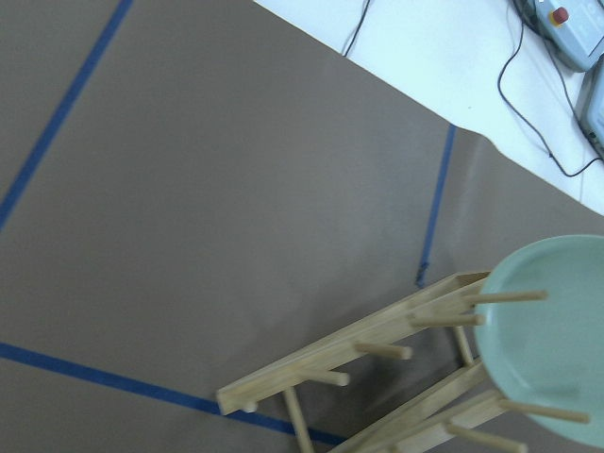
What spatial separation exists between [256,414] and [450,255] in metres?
0.291

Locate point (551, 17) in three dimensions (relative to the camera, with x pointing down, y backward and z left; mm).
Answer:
(-406, -837, -478)

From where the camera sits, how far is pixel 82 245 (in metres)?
0.365

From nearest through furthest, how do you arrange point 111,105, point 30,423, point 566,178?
point 30,423, point 111,105, point 566,178

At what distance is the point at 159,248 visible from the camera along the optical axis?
1.280 ft

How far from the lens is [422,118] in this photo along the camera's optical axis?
0.551 metres

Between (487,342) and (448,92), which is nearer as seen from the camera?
(487,342)

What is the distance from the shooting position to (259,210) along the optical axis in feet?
1.434

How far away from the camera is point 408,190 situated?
52.1 cm

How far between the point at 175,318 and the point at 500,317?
0.999 feet

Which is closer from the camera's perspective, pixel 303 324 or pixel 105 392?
pixel 105 392

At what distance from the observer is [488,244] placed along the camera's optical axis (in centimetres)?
56.0

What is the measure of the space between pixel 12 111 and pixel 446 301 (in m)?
0.417

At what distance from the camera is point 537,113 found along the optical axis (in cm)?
81.9

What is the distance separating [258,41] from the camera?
1.547ft

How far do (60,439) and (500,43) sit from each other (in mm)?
888

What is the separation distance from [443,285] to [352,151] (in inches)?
7.22

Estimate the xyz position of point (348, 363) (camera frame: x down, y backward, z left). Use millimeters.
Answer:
(137, -445, -47)

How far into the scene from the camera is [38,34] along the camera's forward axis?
380 millimetres

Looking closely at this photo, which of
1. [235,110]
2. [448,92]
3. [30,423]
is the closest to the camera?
[30,423]

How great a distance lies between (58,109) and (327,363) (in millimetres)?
323

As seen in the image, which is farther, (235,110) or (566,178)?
(566,178)

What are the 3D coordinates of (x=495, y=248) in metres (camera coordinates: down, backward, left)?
(0.025, -0.565, -0.249)
